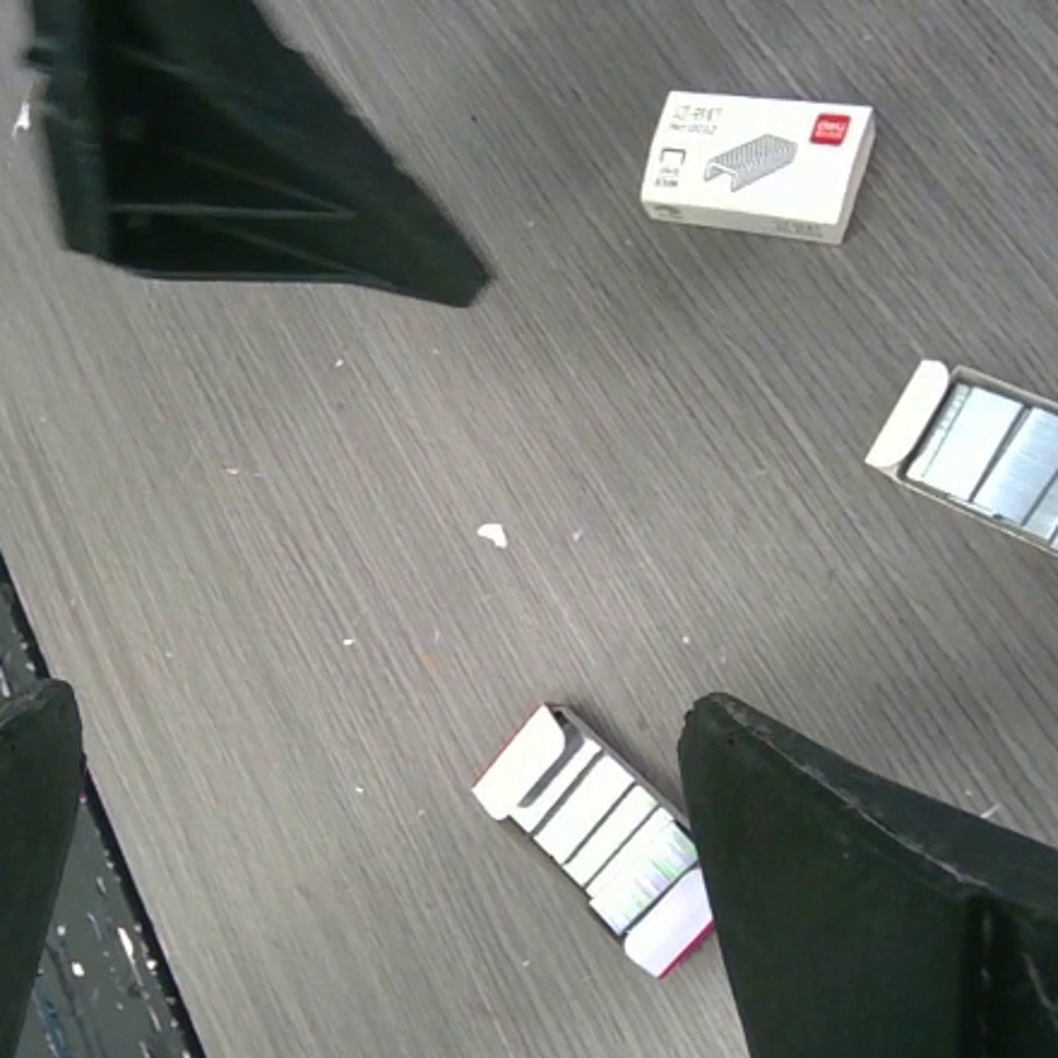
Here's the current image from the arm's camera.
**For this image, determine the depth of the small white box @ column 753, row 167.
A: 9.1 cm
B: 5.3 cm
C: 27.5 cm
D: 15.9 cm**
C

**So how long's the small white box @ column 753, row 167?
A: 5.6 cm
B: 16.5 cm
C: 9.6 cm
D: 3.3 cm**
A

